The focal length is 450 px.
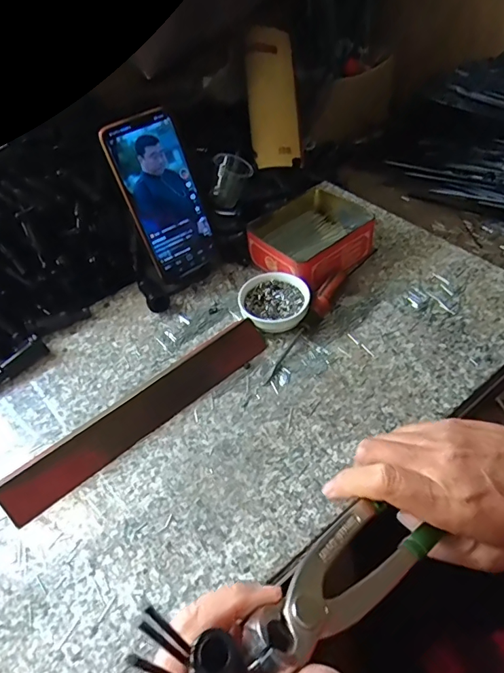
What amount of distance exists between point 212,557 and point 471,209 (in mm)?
569

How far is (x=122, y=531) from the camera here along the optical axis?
0.345m

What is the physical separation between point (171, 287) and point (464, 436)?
354 mm

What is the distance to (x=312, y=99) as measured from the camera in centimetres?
68.0

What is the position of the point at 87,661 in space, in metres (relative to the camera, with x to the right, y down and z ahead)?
(-0.107, 0.210, 0.292)

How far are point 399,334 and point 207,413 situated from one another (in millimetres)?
207

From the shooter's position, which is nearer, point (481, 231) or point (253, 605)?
point (253, 605)

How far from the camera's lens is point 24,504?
1.177 ft

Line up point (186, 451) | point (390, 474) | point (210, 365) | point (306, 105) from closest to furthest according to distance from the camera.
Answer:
point (390, 474), point (186, 451), point (210, 365), point (306, 105)

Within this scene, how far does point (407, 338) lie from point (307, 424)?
141mm

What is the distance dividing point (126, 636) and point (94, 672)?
26 millimetres

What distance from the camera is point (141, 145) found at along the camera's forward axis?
1.485ft

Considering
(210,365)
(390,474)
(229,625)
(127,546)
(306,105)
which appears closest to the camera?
(229,625)

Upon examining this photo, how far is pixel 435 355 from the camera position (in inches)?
17.01

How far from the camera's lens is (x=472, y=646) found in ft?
1.332

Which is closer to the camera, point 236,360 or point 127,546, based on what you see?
point 127,546

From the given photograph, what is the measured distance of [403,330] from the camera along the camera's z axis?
1.495ft

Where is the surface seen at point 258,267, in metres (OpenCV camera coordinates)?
(0.008, -0.082, 0.539)

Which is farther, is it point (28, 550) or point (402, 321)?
point (402, 321)

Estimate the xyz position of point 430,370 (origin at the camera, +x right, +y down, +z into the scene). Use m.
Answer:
(0.166, 0.031, 0.421)

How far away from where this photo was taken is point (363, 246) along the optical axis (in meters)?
0.522

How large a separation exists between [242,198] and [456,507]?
0.446 meters

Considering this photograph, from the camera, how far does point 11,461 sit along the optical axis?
1.316 ft
